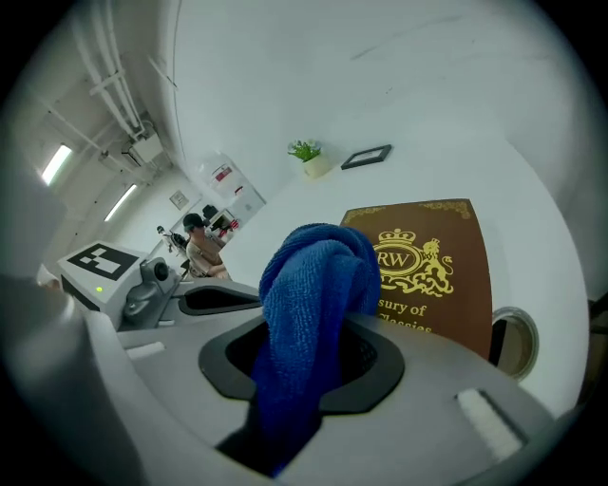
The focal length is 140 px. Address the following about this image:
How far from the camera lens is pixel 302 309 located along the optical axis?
2.40 inches

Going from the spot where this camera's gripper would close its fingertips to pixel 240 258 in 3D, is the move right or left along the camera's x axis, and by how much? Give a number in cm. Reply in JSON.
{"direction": "left", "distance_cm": 19.0}

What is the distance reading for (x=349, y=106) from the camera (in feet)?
1.192

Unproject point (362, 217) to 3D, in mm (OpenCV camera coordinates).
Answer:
(71, -24, 171)

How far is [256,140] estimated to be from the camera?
75.9 centimetres

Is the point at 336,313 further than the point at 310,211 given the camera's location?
No

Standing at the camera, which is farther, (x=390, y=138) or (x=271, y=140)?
(x=271, y=140)

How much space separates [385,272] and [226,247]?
2.081ft

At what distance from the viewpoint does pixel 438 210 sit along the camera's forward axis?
0.112m

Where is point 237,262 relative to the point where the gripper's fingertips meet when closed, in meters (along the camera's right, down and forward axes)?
(-0.196, 0.024, 0.297)

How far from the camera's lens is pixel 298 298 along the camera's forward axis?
6.3 cm

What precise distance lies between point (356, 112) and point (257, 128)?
1.864 feet

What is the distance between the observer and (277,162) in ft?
2.676

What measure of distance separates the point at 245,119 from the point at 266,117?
19.3 cm

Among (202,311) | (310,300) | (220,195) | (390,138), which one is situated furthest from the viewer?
(220,195)

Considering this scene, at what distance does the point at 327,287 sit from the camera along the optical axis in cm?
6.9

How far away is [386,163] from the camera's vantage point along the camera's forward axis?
1.100 ft

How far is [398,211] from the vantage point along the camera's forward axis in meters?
0.143

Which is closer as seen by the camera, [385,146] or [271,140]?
[385,146]

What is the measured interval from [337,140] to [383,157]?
0.732 ft

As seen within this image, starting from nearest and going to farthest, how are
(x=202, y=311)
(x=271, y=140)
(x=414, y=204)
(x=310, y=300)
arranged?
(x=310, y=300) < (x=202, y=311) < (x=414, y=204) < (x=271, y=140)

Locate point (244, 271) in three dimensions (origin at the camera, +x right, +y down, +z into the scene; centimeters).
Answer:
(-15.7, 8.8, 34.7)

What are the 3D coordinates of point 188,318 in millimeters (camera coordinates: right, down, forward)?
(-93, 65, 86)

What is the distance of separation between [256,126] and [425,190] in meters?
0.863

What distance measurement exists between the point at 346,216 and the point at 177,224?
5.307 m

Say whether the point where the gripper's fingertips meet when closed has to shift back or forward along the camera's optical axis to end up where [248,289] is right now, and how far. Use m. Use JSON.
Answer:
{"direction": "forward", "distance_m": 0.030}

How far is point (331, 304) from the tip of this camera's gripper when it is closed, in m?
0.049
